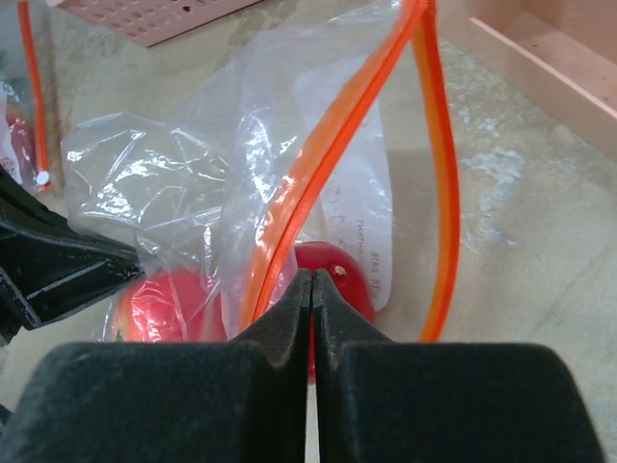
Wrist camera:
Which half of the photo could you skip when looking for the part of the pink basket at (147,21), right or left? right
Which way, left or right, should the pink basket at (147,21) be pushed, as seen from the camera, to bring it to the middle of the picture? right
